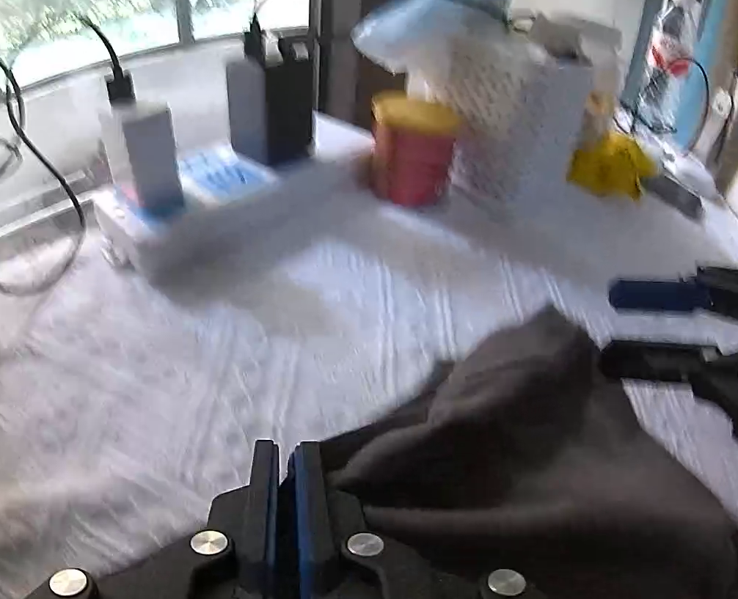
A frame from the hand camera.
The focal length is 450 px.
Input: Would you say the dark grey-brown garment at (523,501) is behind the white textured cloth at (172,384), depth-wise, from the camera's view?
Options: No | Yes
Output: No
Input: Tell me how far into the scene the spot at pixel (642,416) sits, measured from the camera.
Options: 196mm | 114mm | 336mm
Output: 196mm
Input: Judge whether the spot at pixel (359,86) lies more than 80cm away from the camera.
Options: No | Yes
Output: No
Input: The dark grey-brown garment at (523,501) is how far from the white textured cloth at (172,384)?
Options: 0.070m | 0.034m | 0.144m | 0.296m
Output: 0.144m
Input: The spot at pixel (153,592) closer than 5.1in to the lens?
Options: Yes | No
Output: Yes
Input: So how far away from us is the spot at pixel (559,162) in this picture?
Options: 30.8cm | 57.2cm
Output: 30.8cm
